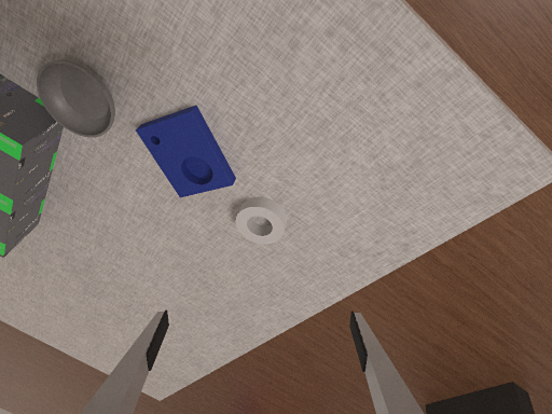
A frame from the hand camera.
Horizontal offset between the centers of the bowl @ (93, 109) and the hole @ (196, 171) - 142 mm
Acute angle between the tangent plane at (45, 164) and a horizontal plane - 90 degrees
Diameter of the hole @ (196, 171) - 38 mm
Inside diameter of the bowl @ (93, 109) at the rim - 78 mm
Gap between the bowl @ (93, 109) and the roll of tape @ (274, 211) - 168 mm
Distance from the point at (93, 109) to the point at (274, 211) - 230 mm
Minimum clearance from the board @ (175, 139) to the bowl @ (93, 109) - 23 mm
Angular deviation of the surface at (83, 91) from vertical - 90 degrees
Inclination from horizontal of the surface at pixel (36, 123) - 90 degrees
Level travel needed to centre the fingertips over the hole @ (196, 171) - 175 mm
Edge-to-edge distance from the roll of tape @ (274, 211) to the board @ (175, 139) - 32 mm
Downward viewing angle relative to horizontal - 49 degrees
